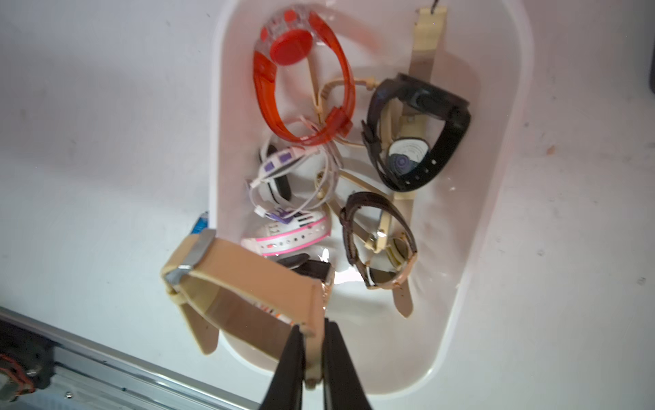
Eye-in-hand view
From the camera, how far is pixel <47, 389>?
A: 2292 millimetres B: 306 millimetres C: 598 millimetres D: 1171 millimetres
B
From the camera, how far is pixel <219, 364>?
A: 162 millimetres B: 263 millimetres
B
From the camera, how far is the storage box near <407, 369>?
A: 335 millimetres B: 1378 millimetres C: 165 millimetres D: 680 millimetres
C
From the camera, how far is pixel <185, 63>?
A: 114 millimetres B: 194 millimetres C: 331 millimetres D: 563 millimetres
B
From the camera, how far is pixel <409, 56>?
A: 324 millimetres B: 163 millimetres
B
From the camera, how far is pixel <550, 56>?
A: 346 millimetres B: 159 millimetres
B
Depth to pixel <568, 256>, please.
A: 286 millimetres B: 438 millimetres C: 673 millimetres D: 186 millimetres
D
Tell me the distance from the viewpoint to pixel <89, 44>.
A: 342 millimetres B: 120 millimetres C: 202 millimetres
C
